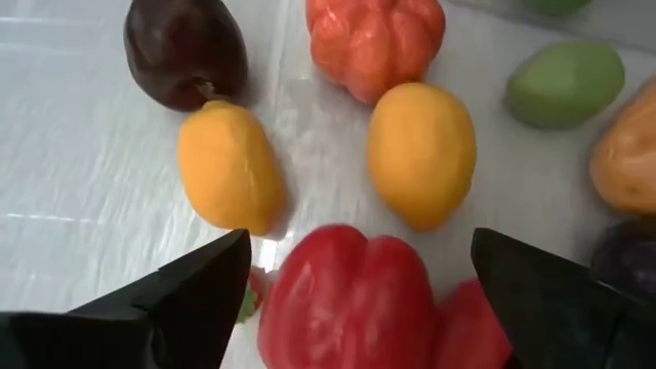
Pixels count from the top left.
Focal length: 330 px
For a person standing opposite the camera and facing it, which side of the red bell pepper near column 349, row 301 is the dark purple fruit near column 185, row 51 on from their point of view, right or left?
Right.
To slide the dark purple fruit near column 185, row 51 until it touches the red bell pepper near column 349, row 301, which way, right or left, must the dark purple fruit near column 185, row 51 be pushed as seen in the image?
Right.
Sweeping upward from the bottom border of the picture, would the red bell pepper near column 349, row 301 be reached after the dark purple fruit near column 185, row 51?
No.
